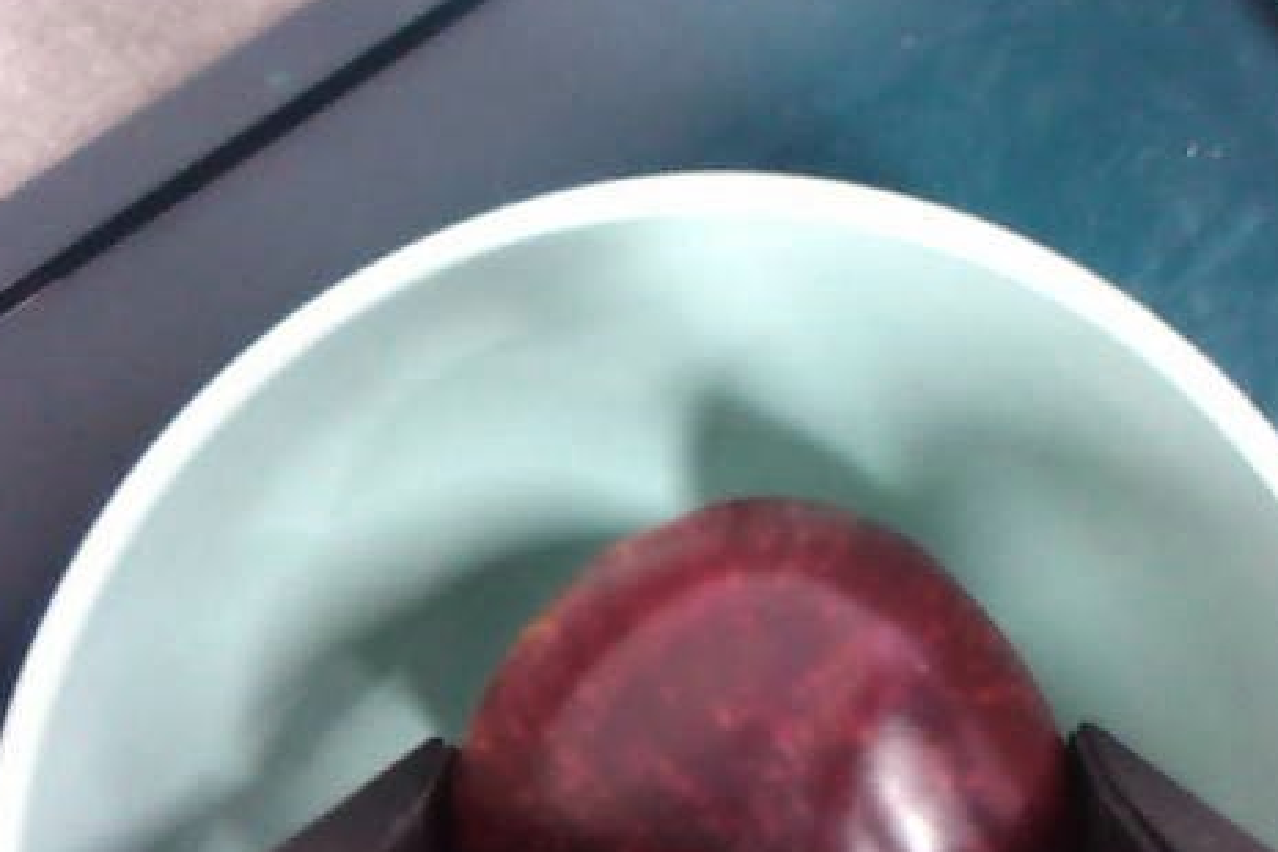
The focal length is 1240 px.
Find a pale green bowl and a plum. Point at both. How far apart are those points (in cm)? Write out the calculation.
Pale green bowl: at (691, 210), depth ≈ 11.6 cm
Plum: at (776, 809), depth ≈ 10.2 cm
Gap across the image ≈ 5.3 cm
Depth gap = 11.6 - 10.2 = 1.4 cm
Total distance = √(gap across the image² + depth gap²) = √(5.3² + 1.4²) = 5.5 cm
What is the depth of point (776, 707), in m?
0.106
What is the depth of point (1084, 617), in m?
0.142
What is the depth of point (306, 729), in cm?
14.4
